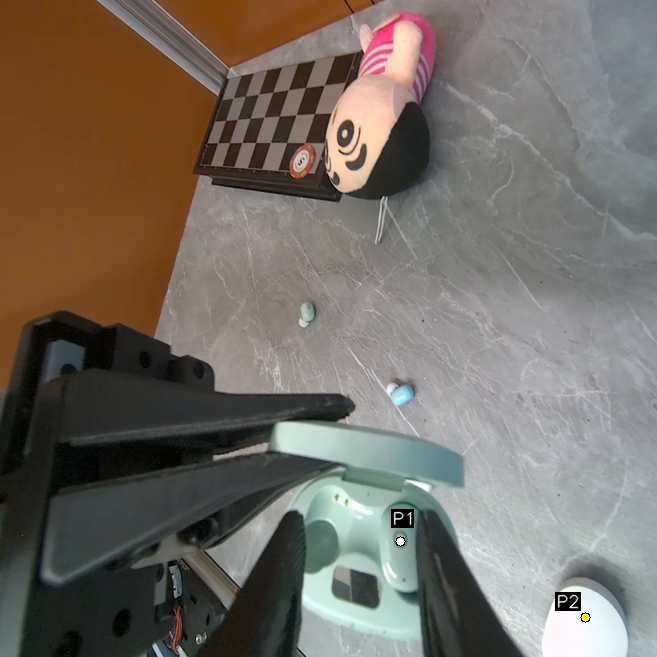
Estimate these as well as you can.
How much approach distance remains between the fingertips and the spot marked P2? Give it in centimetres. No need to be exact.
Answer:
6 centimeters
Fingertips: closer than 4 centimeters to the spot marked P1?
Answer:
Yes
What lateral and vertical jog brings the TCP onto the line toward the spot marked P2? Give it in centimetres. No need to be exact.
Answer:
Right by 14 centimeters; down by 16 centimeters
